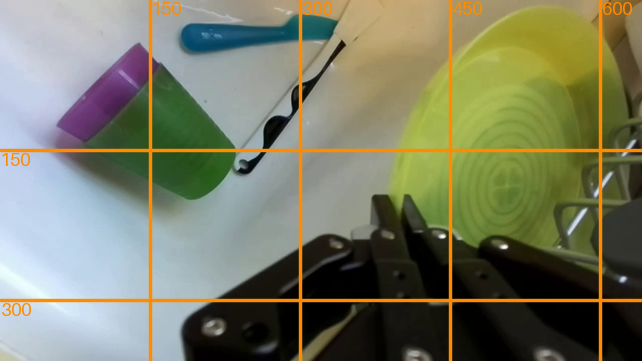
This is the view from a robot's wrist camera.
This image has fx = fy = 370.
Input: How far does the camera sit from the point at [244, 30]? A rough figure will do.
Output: 33 centimetres
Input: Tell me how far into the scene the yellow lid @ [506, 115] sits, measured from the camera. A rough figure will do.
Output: 20 centimetres
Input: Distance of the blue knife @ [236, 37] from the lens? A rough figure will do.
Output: 32 centimetres
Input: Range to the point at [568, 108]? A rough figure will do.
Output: 22 centimetres
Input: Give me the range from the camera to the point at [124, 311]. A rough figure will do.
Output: 29 centimetres
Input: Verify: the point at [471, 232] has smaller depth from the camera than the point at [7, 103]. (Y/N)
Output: Y
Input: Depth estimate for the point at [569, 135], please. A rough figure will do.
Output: 22 centimetres
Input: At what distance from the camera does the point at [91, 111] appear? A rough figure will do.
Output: 22 centimetres
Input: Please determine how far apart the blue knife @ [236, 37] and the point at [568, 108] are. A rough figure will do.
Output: 26 centimetres
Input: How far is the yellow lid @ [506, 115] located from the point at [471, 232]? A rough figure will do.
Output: 7 centimetres
